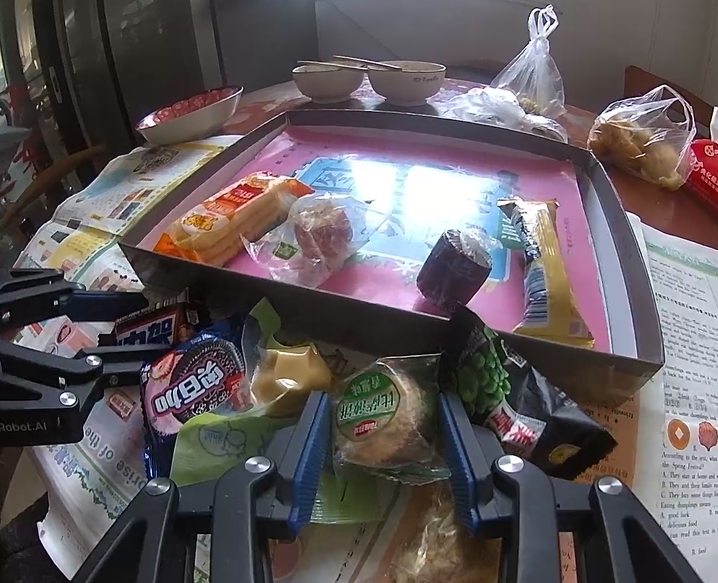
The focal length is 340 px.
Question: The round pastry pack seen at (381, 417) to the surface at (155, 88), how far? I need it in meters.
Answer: Around 1.17 m.

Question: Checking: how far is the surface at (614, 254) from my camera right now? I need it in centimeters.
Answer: Around 17 cm.

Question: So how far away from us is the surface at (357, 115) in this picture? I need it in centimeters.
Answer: Around 30 cm.

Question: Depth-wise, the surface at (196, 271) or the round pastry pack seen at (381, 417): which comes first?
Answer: The round pastry pack seen at (381, 417).

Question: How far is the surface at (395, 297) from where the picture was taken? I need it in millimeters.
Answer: Around 169 mm.

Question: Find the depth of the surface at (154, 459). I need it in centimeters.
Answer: Around 11 cm.

